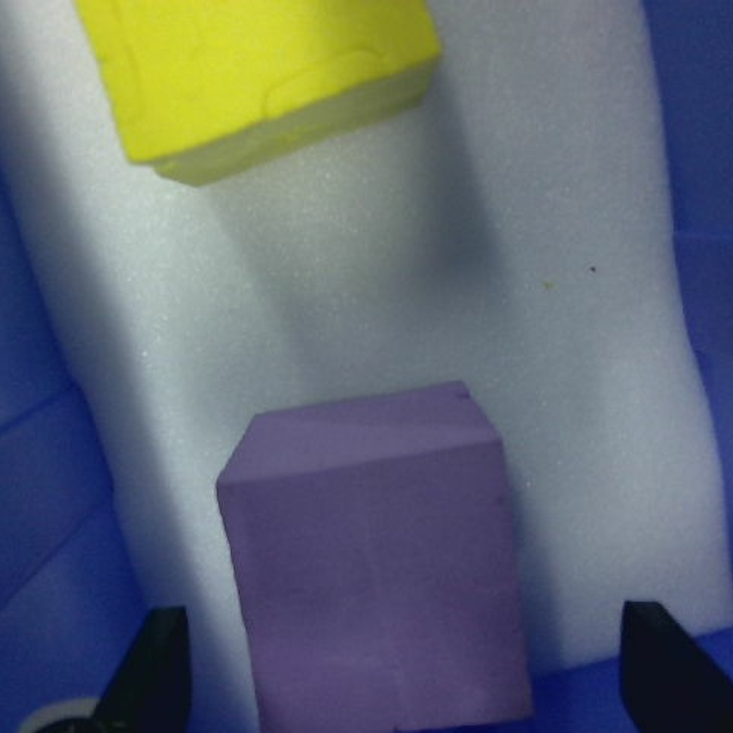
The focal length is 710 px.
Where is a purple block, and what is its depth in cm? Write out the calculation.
Position in the image: (373, 573)
Edge pixels: (237, 587), (515, 547)
Size in the image = √((515 − 237)² + (587 − 547)²) = 281 px
Physical size ≈ 5.9 cm
Depth = focal length × physical size / size in the image = 710 × 5.9 / 281 = 14.9 cm
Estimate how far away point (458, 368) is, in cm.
20.0
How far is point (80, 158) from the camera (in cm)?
18.9
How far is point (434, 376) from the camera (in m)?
0.201
